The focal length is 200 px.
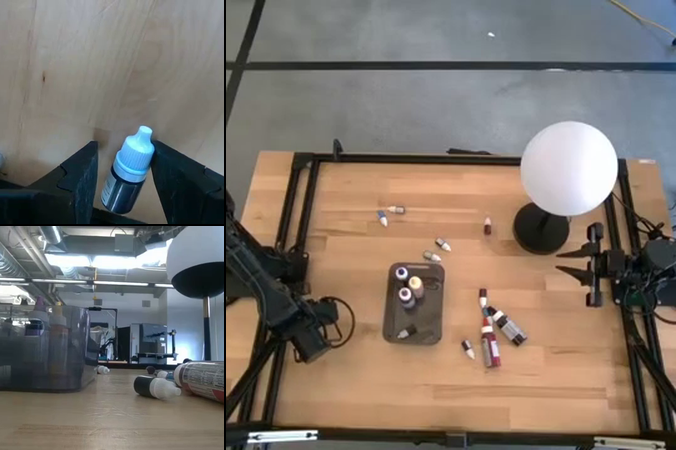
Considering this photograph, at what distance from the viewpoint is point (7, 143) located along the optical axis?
11.0 centimetres

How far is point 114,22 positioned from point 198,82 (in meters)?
0.045

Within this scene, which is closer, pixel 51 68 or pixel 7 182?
pixel 51 68

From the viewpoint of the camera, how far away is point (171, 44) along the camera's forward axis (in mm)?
86

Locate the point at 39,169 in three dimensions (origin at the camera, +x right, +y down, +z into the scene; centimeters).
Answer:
(-4.3, 3.4, 11.7)

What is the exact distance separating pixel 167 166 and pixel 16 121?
0.258 feet

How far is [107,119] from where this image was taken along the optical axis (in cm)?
10.2

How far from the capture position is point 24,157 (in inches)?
4.47

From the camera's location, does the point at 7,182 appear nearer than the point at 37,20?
No

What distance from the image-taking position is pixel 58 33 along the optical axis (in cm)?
8.6

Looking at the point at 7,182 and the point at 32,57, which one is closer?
the point at 32,57

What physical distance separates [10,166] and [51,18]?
88 mm

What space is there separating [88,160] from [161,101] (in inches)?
1.75

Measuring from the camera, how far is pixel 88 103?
3.89 inches

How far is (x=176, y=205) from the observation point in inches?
2.92

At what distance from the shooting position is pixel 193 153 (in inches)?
4.22

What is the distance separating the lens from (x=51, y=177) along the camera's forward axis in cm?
6.3

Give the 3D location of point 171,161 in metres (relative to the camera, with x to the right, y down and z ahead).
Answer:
(0.023, 0.019, 0.078)

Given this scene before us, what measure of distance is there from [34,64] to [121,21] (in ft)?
0.143

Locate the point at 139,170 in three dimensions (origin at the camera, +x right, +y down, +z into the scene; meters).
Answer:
(0.013, 0.028, 0.096)
